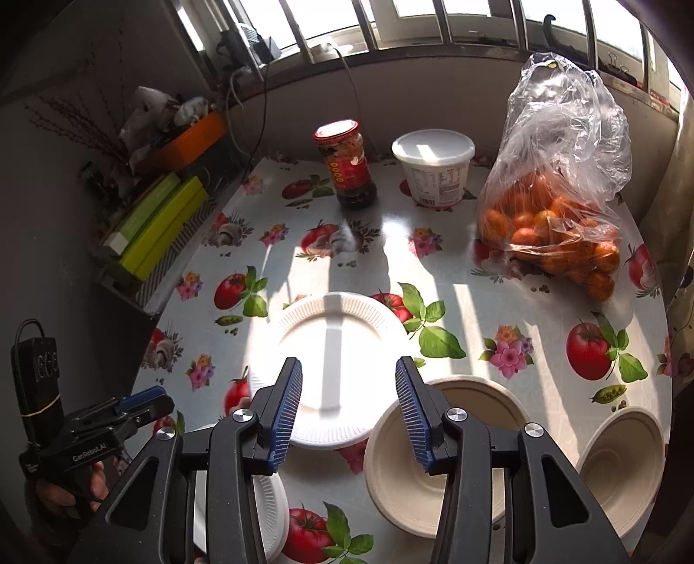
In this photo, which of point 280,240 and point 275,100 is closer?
point 280,240

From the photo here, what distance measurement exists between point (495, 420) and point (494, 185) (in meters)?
0.246

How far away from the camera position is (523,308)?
0.810 ft

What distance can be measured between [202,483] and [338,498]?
0.577 ft

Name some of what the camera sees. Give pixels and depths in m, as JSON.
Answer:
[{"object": "jar", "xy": [347, 167], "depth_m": 0.349}, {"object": "tub", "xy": [434, 167], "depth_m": 0.301}, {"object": "table", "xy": [499, 278], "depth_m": 0.276}]

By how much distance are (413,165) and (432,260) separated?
0.130 metres

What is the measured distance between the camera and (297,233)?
42.3 cm

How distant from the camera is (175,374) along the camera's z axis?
33.9 centimetres

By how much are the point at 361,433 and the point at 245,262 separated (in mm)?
331

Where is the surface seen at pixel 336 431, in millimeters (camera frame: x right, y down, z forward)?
(-9, 126, 224)

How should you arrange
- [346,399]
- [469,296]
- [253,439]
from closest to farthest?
[253,439] < [346,399] < [469,296]

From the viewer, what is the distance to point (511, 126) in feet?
0.663

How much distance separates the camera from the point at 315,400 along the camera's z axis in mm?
261

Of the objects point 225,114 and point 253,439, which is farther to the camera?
point 225,114

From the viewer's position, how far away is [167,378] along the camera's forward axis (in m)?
0.339

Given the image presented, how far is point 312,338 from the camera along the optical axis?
304mm

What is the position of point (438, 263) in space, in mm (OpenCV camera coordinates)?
(113, -38, 313)

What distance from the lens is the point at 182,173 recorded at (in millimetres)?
525
